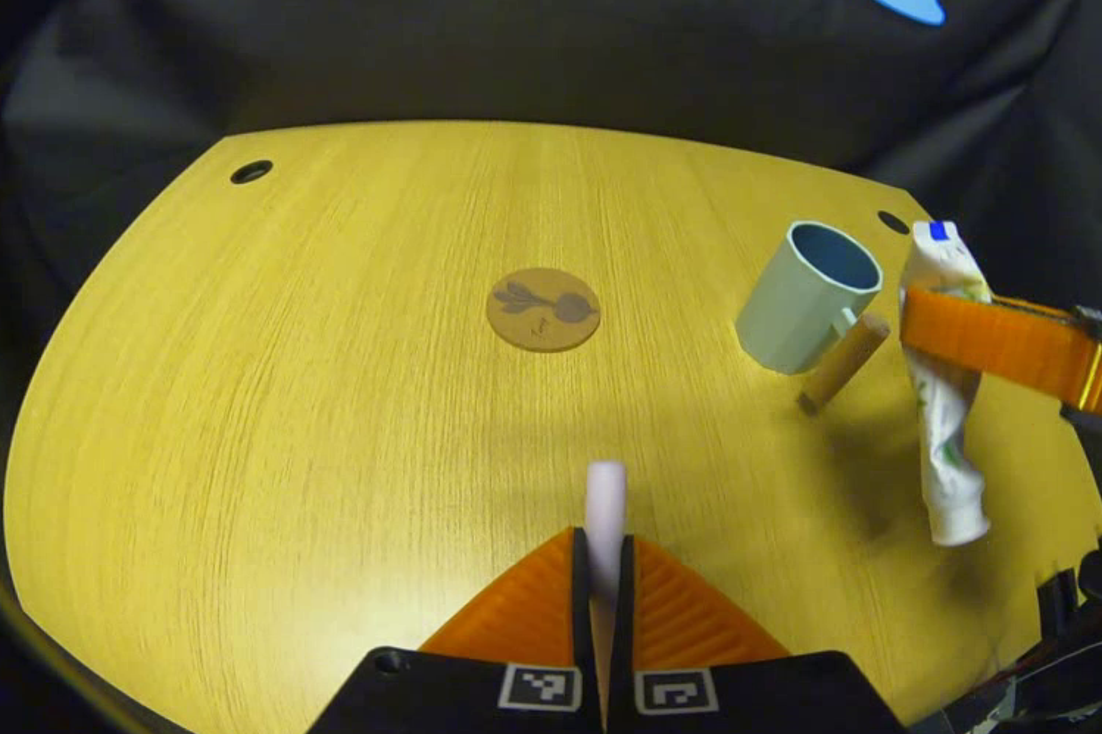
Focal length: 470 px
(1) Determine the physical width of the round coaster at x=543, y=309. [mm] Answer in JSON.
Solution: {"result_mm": 83}
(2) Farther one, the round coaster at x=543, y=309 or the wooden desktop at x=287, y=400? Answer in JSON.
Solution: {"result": "round coaster"}
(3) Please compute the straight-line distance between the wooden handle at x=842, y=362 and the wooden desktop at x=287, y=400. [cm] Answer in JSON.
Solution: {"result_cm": 35.2}
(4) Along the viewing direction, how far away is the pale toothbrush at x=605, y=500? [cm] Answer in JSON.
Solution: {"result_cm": 14.2}
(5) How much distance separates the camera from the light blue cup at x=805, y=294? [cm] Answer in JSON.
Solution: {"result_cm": 28.6}
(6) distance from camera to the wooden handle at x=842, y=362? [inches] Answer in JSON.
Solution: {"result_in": 10.7}
